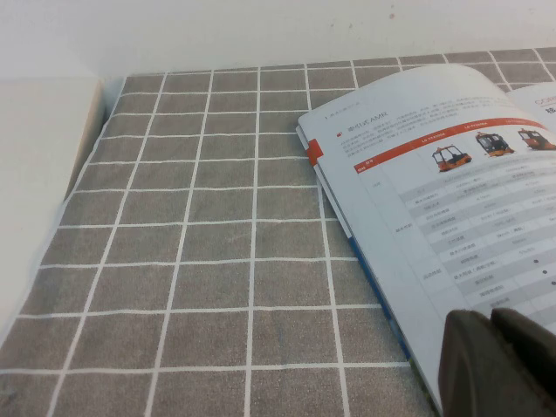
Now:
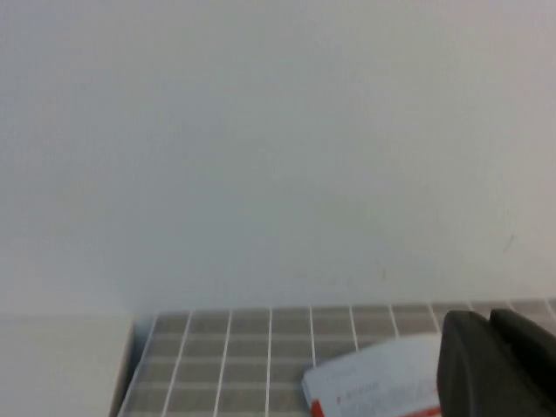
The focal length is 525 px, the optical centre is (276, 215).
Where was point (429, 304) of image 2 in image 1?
[444, 53]
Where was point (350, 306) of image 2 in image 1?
[351, 61]
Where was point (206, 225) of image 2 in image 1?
out of view
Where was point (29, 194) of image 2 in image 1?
out of view
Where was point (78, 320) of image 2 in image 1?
[34, 85]
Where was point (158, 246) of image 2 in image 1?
out of view
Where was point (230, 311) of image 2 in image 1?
[212, 70]
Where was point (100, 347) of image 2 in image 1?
[62, 107]
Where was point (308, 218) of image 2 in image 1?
out of view
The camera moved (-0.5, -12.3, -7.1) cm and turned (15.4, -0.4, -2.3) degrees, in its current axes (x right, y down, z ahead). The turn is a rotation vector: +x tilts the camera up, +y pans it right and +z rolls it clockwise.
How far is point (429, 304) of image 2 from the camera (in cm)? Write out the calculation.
In image 1: (444, 53)
Lens distortion: small
Without the rotation = (444, 53) rotated by (-15.4, 0.4, 2.3) degrees = (444, 205)
Parallax in y = 205 - 304 = -99 px
Pixels from centre = 205 - 215 = -10 px
Depth = (focal length * move down - pixels from centre * move ahead) / parallax = (525 * (-12.3) - (-10) * (-7.1)) / (-99) = (-6457.5 - 71) / (-99) = -6528.5 / (-99) = 65.9 cm
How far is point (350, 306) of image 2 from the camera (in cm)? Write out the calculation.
In image 1: (351, 61)
Lens distortion: small
Without the rotation = (351, 61) rotated by (-15.4, 0.4, 2.3) degrees = (355, 209)
Parallax in y = 209 - 306 = -97 px
Pixels from centre = 209 - 215 = -6 px
Depth = (focal length * move down - pixels from centre * move ahead) / parallax = (525 * (-12.3) - (-6) * (-7.1)) / (-97) = (-6457.5 - 42.6) / (-97) = -6500.1 / (-97) = 67.0 cm
